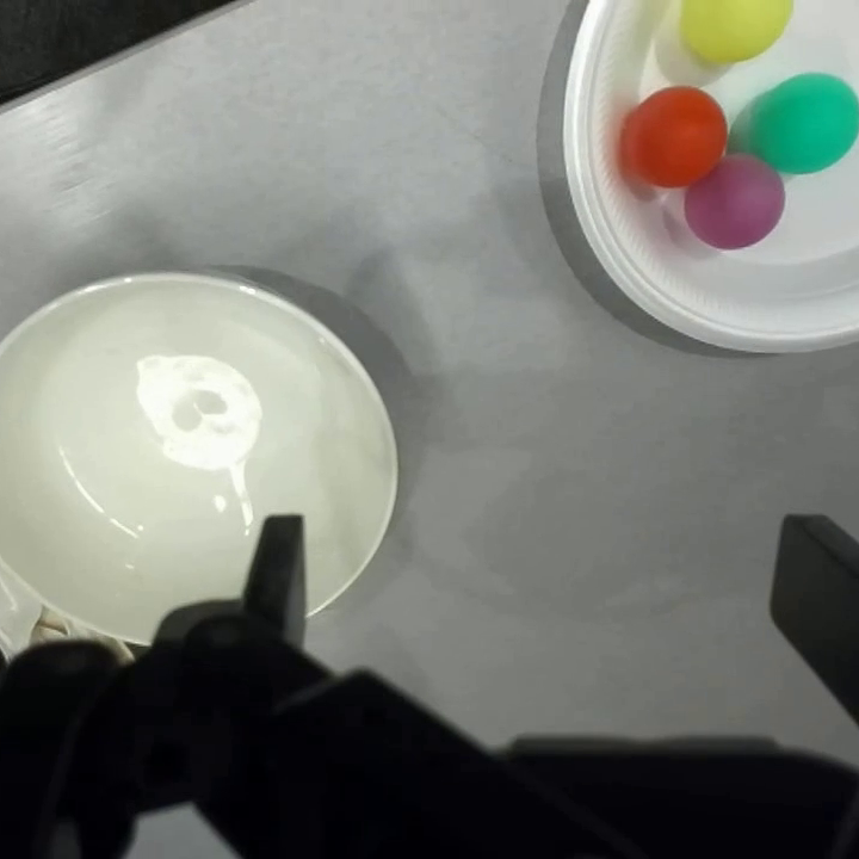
[request] From where this photo was taken, how far away is the purple ball at (731, 206)?
[reply] 355 mm.
[request] From where this photo was taken, how far away is the green ball at (801, 123)?
[reply] 345 mm.
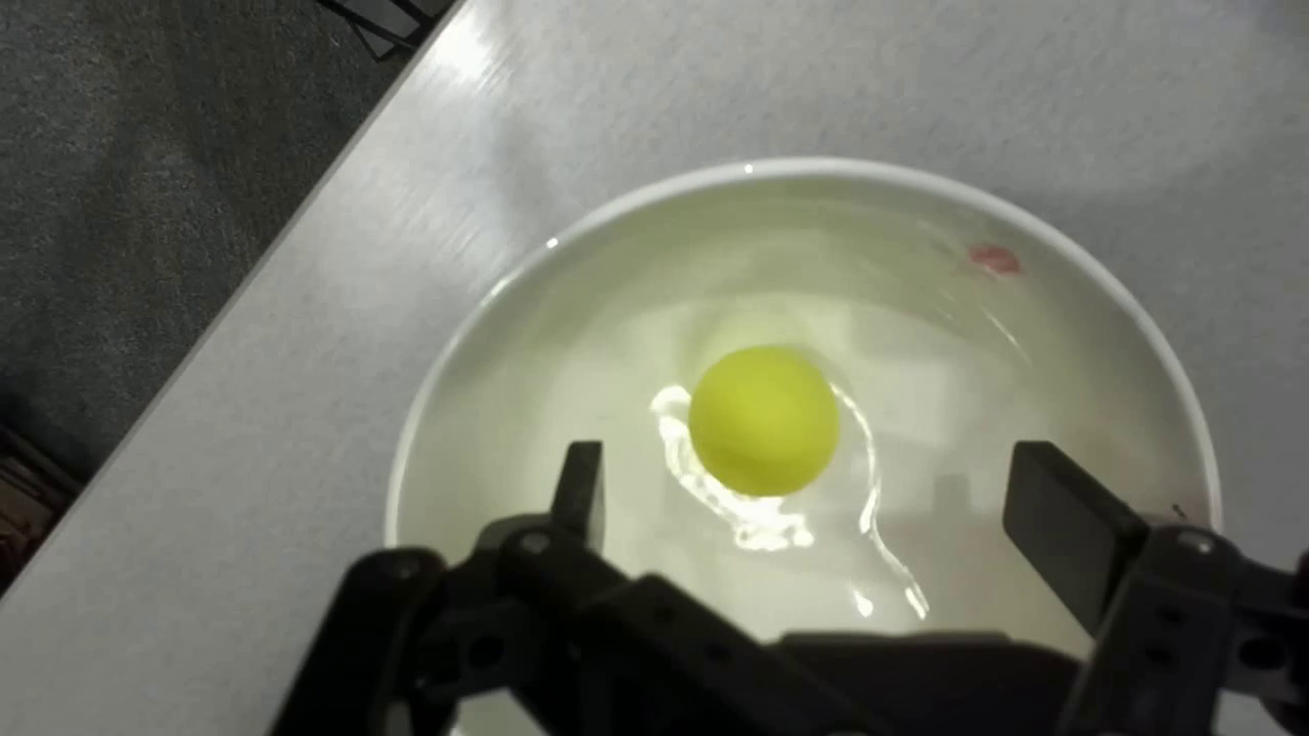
[request] From where this photo was taken, how far away is the white bowl?
[reply] 185 mm.
[request] From where this photo was taken, how far away is the yellow ball?
[reply] 187 mm.
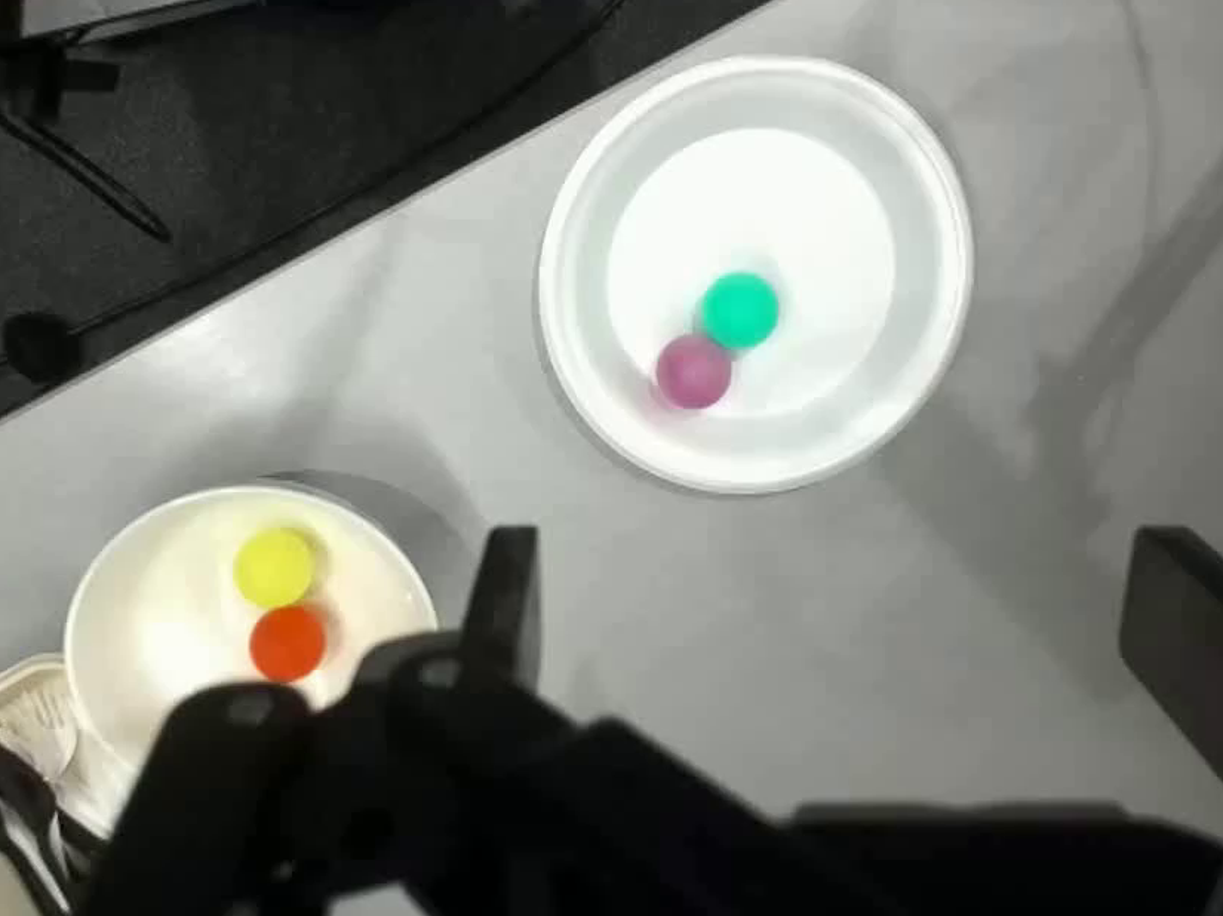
[request] From where this photo was taken, how far away is the green ball at (740, 300)?
[reply] 540 mm.
[request] From where this photo was taken, how far away is the white bowl at (767, 171)?
[reply] 557 mm.
